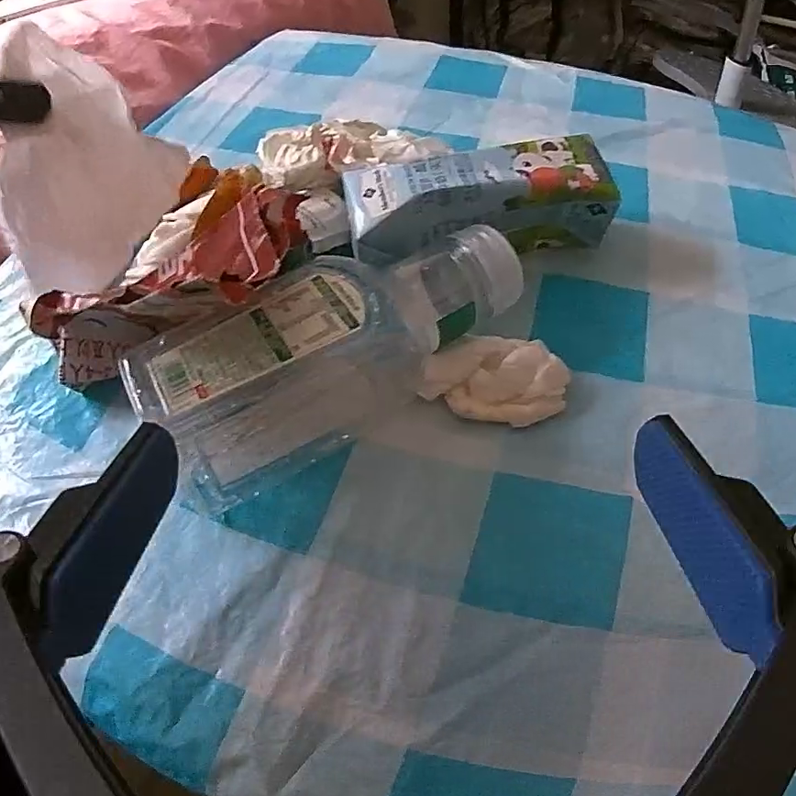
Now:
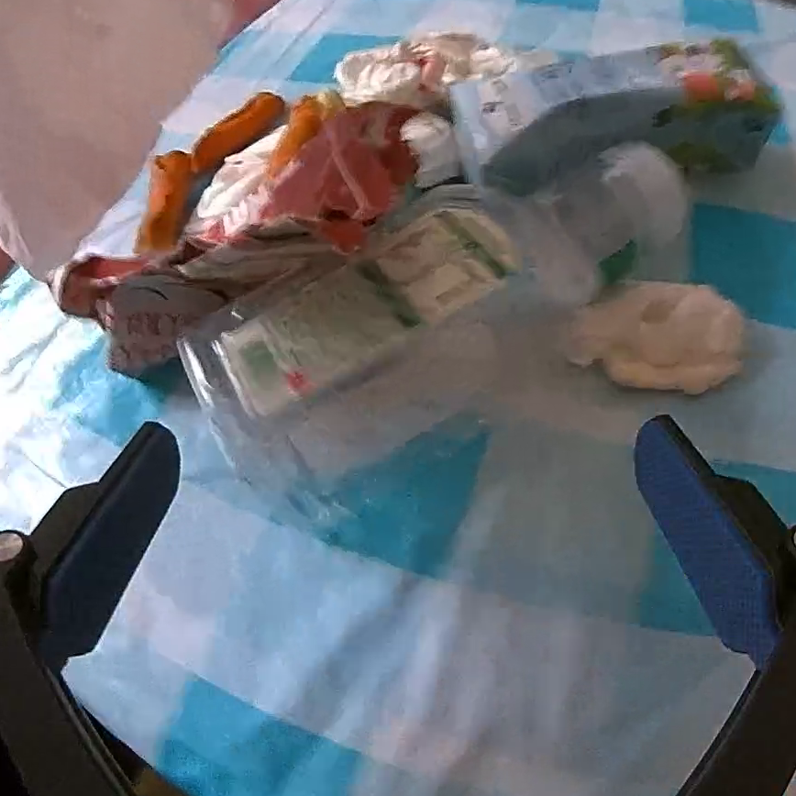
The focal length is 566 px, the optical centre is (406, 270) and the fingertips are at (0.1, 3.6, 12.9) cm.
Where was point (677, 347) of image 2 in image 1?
[506, 389]
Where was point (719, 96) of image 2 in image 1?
[562, 187]
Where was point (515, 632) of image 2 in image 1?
[363, 601]
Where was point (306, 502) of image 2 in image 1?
[208, 491]
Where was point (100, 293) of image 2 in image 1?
[61, 321]
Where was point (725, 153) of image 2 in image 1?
[575, 232]
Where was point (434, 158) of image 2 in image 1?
[327, 229]
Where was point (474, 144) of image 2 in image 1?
[355, 221]
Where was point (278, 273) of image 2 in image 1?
[195, 315]
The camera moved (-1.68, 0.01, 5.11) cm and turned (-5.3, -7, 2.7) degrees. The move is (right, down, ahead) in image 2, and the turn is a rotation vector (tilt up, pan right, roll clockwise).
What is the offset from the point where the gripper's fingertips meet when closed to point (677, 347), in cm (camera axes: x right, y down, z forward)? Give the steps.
Match in image 1: (506, 389)
Lens distortion: too large to triangulate
Depth by eye ≈ 15.7 cm
Right of the camera ≈ 8.3 cm
Down from the camera ≈ 2.3 cm
From the fingertips = (right, down, depth) − fingertips = (8.3, 2.3, 15.7) − (0.1, 3.6, 12.9) = (8.2, -1.3, 2.8) cm
Is that point where the fingertips would close? no
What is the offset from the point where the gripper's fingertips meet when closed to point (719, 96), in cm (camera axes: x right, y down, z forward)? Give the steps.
Match in image 1: (562, 187)
Lens distortion: too large to triangulate
Depth by eye ≈ 17.1 cm
Right of the camera ≈ 11.1 cm
Down from the camera ≈ -6.1 cm
From the fingertips = (right, down, depth) − fingertips = (11.1, -6.1, 17.1) − (0.1, 3.6, 12.9) = (11.0, -9.7, 4.2) cm
Is that point where the fingertips would close? no
